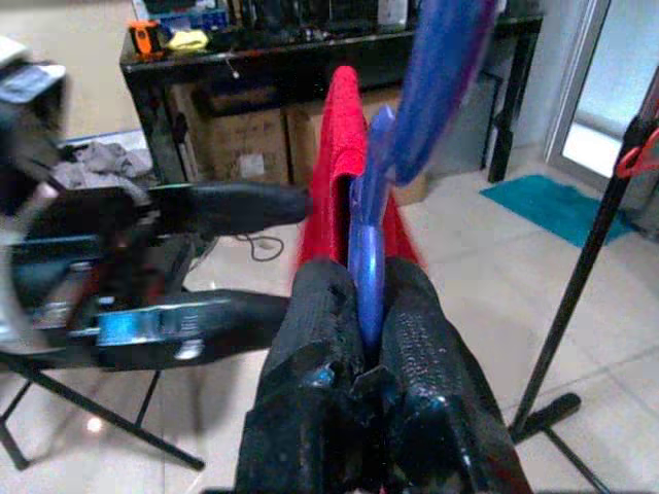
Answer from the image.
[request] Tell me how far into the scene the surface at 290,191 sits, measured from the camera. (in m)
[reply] approximately 0.199 m
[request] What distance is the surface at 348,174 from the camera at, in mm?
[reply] approximately 110 mm
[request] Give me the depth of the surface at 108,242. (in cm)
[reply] approximately 14.8 cm
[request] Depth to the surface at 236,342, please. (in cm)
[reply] approximately 13.8 cm
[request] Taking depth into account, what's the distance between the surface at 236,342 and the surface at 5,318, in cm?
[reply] approximately 7.9 cm
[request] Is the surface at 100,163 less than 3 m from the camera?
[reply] yes
